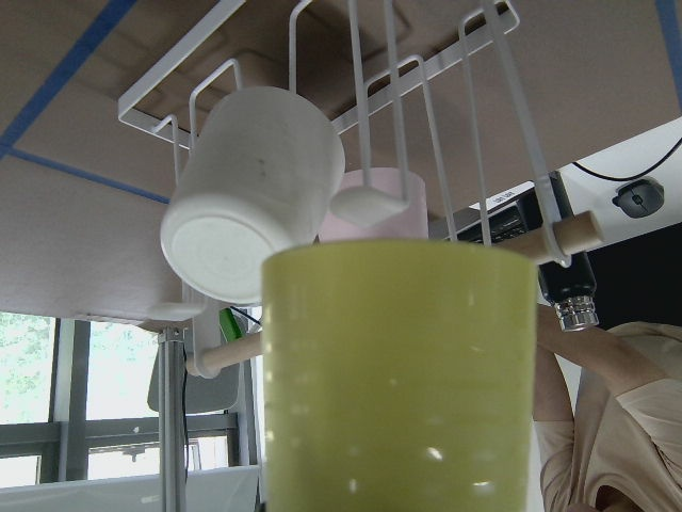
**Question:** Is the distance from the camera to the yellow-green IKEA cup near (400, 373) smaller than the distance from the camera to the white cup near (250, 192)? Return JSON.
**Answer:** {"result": true}

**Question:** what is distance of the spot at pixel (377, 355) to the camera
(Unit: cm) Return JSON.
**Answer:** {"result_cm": 10.9}

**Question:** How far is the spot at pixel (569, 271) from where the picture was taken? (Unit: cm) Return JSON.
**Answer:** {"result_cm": 66.6}

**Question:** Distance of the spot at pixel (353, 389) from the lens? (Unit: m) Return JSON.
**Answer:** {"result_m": 0.110}

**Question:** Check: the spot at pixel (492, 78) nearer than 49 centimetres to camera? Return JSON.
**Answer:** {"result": true}

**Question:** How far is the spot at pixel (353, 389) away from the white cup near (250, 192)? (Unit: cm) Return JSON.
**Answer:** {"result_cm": 9.8}

